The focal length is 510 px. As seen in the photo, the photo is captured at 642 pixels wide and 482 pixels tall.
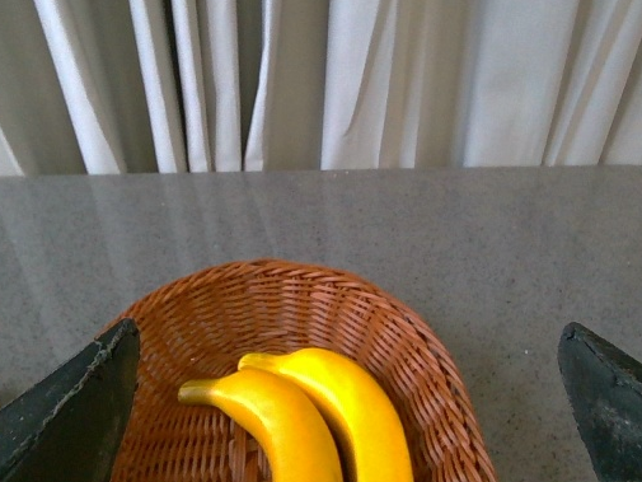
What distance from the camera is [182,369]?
36.8 centimetres

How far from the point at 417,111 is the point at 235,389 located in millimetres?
425

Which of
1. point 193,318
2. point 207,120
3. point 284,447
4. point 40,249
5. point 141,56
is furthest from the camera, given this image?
point 207,120

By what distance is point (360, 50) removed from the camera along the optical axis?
544 millimetres

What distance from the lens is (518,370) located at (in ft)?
1.289

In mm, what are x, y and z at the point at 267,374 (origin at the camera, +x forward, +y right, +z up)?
(326, -34, -85)

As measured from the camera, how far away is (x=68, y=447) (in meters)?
0.074

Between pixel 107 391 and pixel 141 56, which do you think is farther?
pixel 141 56

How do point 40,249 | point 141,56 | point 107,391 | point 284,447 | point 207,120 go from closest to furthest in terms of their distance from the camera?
point 107,391, point 284,447, point 40,249, point 141,56, point 207,120

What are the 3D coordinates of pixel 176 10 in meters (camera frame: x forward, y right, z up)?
(0.536, -0.158, 0.251)

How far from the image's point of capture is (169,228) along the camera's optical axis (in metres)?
0.551

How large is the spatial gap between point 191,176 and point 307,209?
6.80 inches

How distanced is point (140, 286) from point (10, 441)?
1.405 ft

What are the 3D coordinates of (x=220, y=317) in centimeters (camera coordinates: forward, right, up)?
(38.5, -7.6, -5.8)

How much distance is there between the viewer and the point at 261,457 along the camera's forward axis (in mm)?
319

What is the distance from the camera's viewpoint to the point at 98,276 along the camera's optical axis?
1.590ft

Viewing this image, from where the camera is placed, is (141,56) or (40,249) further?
(141,56)

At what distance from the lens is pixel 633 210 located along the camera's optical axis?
1.892 feet

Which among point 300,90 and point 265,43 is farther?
point 300,90

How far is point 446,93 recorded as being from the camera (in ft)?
2.040

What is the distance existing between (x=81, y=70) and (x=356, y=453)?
1.711 ft

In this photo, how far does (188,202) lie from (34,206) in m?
0.182

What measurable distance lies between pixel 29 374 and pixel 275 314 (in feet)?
0.646
